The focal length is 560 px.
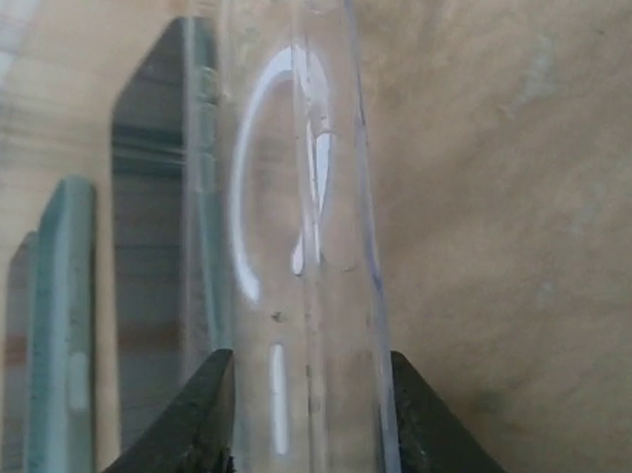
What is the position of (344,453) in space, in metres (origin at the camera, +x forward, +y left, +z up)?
(0.107, -0.005, -0.040)

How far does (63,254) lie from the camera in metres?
0.27

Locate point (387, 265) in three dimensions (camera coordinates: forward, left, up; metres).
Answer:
(0.109, -0.014, -0.005)

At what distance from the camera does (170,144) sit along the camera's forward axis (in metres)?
0.17

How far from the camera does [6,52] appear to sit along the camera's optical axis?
0.52 metres

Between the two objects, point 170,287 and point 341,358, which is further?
point 170,287

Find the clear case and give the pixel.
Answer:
(307,210)

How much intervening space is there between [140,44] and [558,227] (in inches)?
8.14

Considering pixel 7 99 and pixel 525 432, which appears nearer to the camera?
pixel 525 432

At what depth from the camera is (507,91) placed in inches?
3.58

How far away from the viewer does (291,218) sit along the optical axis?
5.03 inches

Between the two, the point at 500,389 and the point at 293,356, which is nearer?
the point at 500,389

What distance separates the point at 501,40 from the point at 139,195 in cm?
13.5

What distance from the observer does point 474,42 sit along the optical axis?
0.317 feet

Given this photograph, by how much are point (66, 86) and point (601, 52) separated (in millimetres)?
331

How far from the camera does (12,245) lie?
0.42 m

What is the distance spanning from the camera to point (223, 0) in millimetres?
174
